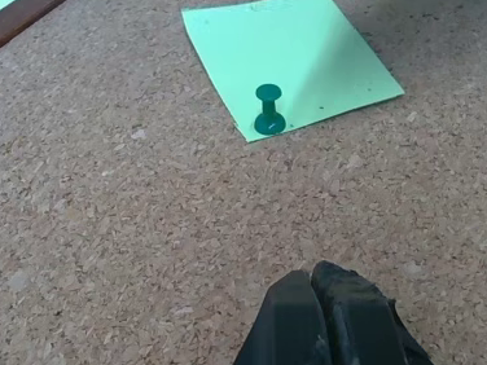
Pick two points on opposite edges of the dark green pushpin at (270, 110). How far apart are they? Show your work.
Physical span ≈ 1.4 cm
Opposite edges: (270, 84), (270, 135)
Apparent span = 135 - 84 = 51 px
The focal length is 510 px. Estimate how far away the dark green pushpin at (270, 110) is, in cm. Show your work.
Distance = focal length * physical span / apparent span = 510 * 1.4 / 51 = 14.0 cm
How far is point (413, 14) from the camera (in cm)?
18.0
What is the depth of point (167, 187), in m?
0.13
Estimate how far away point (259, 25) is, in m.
0.18
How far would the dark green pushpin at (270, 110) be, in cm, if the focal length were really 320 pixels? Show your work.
Distance = focal length * physical span / apparent span = 320 * 1.4 / 51 = 8.8 cm
